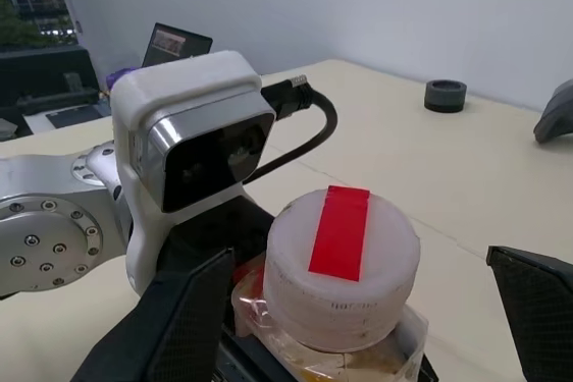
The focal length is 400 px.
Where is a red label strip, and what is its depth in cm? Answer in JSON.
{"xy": [336, 257], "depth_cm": 9.7}
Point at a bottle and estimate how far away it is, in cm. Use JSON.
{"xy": [348, 337], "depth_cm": 10.1}
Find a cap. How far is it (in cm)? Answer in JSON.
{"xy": [329, 313], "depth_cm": 9.4}
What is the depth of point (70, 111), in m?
1.068
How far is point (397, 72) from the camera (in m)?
0.819
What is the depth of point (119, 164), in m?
0.143
